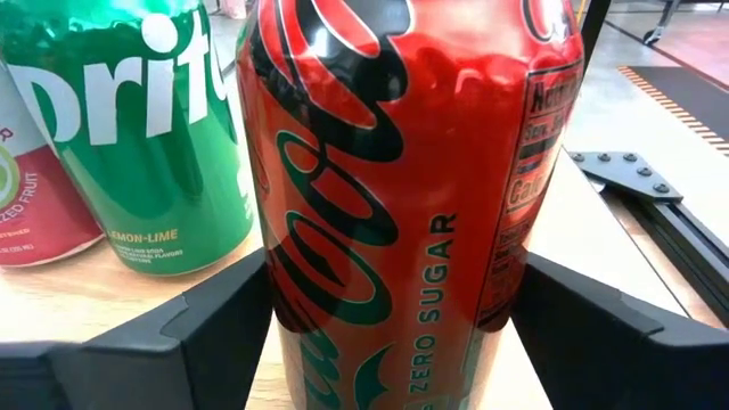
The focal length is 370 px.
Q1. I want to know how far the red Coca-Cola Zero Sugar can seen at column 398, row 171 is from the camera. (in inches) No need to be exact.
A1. 2 inches

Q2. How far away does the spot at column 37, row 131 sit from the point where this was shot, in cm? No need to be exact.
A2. 14 centimetres

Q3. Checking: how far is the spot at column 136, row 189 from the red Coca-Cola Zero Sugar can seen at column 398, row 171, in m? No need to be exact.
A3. 0.11 metres

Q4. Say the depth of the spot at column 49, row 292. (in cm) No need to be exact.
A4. 16 centimetres

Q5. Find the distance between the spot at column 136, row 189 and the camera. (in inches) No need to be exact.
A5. 5 inches

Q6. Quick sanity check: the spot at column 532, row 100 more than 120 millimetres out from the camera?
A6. No

